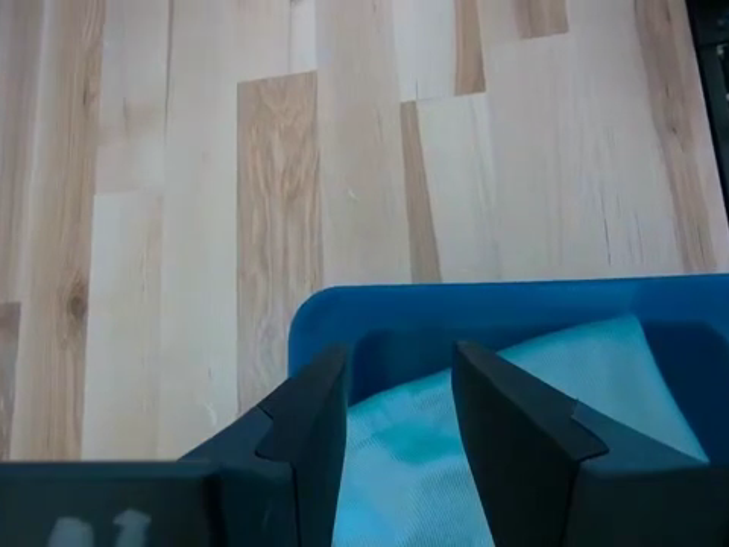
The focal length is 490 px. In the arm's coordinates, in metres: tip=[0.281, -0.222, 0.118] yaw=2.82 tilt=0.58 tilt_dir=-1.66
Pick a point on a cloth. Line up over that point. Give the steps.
Cloth: at (409, 493)
Spot straight below the gripper: (413, 375)
Error right in the image ~ -0.002 m
Error up in the image ~ -0.045 m
Image right, in the arm's axes = (cos(yaw), sin(yaw)) = (cos(2.82), sin(2.82)) = (-0.949, 0.316)
Image up, in the arm's axes = (-sin(yaw), cos(yaw)) = (-0.316, -0.949)
Move = error right * image right + error up * image up = -0.002 * (-0.949, 0.316) + (-0.045) * (-0.316, -0.949) = (0.016, 0.042) m
New position = tip + move = (0.281, -0.222) + (0.016, 0.042) = (0.297, -0.180) m
Distance to move = sqrt(0.016**2 + 0.042**2) = 0.045 m
Lined up before the move (within 0.02 m)? 0.045 >= 0.02, so no
